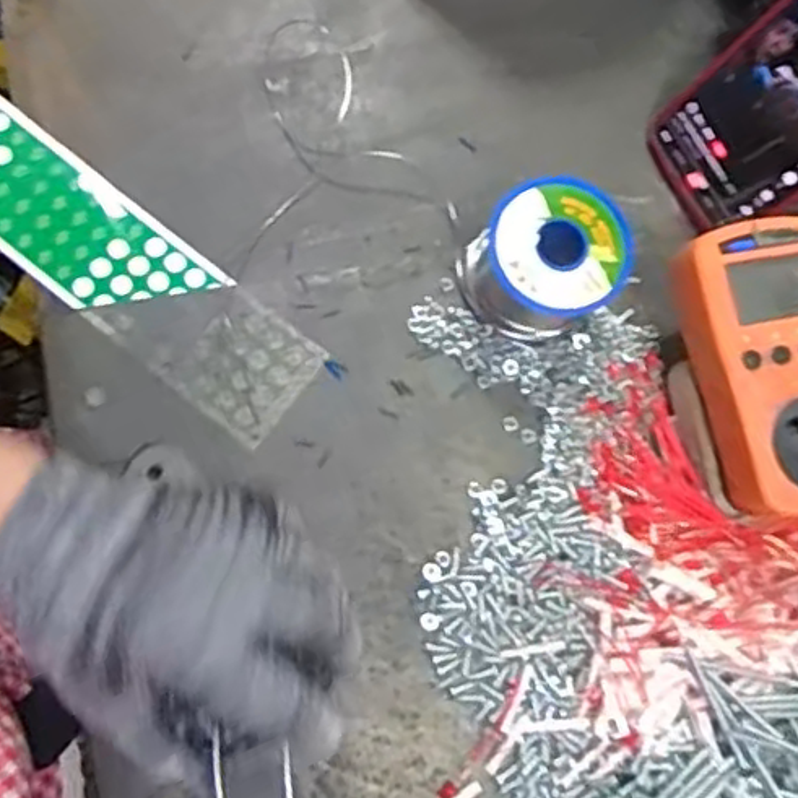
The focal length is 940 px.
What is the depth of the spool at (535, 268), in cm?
45.2
